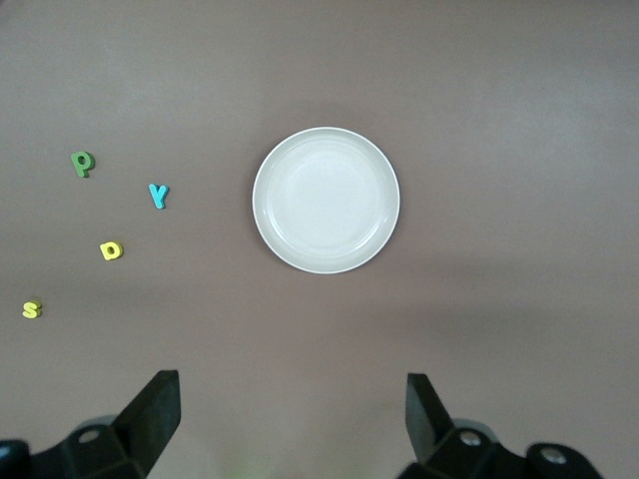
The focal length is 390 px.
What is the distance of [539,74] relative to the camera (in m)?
0.51

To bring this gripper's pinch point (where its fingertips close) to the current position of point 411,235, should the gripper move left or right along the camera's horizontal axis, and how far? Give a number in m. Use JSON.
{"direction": "right", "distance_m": 0.140}

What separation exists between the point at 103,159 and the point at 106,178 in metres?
0.03

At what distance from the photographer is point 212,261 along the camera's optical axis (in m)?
0.56

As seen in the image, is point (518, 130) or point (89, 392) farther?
point (89, 392)

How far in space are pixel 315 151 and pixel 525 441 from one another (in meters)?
0.57

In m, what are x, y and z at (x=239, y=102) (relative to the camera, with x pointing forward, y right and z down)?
(0.516, -0.111, -0.186)

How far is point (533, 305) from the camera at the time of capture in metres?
0.58

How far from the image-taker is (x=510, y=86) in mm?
516

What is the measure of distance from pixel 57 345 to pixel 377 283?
19.48 inches

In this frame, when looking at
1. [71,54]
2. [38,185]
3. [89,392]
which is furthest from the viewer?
[89,392]

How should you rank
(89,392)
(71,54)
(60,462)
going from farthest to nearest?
(89,392)
(71,54)
(60,462)

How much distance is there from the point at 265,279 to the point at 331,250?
0.11 meters

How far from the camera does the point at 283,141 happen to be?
52.7 centimetres

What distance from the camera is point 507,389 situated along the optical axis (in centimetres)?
60.4

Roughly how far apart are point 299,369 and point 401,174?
0.33 metres

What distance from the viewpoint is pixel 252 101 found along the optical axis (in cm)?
51.5

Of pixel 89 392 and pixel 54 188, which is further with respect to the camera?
pixel 89 392

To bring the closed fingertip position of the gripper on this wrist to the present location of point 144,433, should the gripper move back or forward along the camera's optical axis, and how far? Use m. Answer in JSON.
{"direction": "back", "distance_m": 0.044}

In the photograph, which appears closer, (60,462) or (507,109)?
(60,462)

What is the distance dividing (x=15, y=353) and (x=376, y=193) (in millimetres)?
596

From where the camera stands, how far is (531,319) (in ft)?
1.91

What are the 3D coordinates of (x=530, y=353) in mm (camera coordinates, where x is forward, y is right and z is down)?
(593, 323, 174)

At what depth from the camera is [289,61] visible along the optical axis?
19.93 inches

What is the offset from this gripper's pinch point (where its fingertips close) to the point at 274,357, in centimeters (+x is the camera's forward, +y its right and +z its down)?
(42.6, -6.2, 11.9)

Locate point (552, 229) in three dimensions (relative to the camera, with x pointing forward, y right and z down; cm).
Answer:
(55.5, 33.4, -1.7)

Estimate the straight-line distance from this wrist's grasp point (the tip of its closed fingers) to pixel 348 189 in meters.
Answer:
0.40
